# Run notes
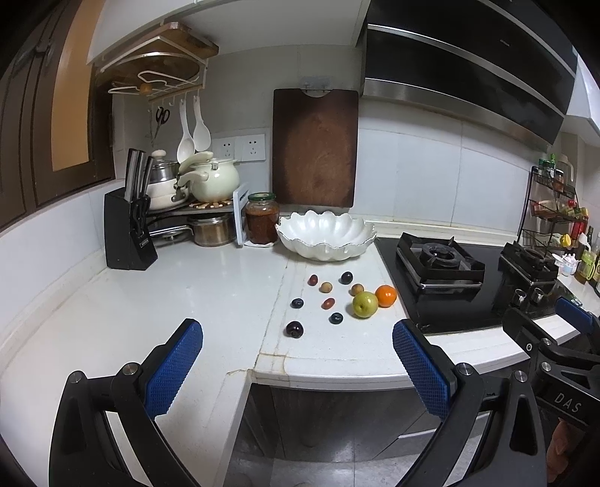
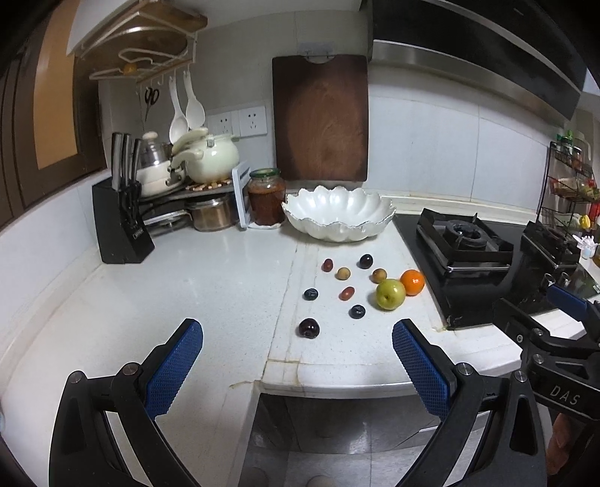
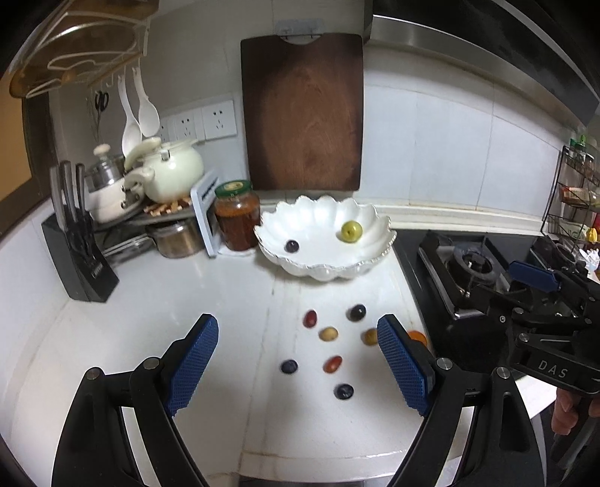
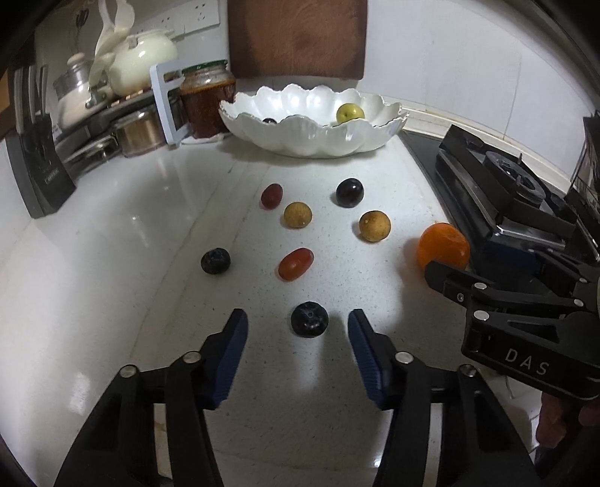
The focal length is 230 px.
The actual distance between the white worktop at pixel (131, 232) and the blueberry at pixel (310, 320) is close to 21.3 cm.
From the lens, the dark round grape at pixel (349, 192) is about 20.5 cm away.
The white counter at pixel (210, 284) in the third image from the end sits 42.0 cm from the camera.
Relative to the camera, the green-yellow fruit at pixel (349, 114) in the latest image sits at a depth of 31.4 cm.
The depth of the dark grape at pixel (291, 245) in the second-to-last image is 48.0 cm.
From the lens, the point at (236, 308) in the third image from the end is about 36.3 cm away.
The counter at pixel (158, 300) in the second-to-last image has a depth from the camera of 40.4 cm.
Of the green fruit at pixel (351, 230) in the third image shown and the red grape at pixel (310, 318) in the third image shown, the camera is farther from the green fruit.
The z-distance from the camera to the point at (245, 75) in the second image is 52.8 cm.
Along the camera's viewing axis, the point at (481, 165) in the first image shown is 62.0 cm out.
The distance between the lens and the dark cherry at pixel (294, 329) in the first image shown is 35.7 cm.
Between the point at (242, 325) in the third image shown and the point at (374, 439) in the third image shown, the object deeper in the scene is the point at (242, 325) in the third image shown.
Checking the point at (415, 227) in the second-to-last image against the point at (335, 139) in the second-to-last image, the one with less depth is the point at (335, 139) in the second-to-last image.
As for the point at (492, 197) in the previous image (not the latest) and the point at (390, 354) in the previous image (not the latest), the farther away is the point at (492, 197) in the previous image (not the latest).
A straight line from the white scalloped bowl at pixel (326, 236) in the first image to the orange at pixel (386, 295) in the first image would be 35.5 cm long.
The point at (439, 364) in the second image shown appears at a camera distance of 6.8 cm.
